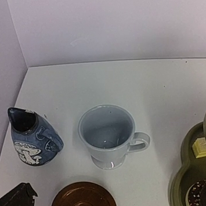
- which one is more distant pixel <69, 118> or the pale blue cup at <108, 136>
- Pixel <69, 118> is further.
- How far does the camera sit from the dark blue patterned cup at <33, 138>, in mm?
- It's roughly 321 mm from the lens.
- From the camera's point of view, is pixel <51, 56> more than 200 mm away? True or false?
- True
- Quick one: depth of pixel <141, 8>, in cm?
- Close to 47.0 cm.
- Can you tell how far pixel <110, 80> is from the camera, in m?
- It's about 0.516 m away.
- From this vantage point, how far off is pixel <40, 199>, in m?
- Depth: 0.314 m.
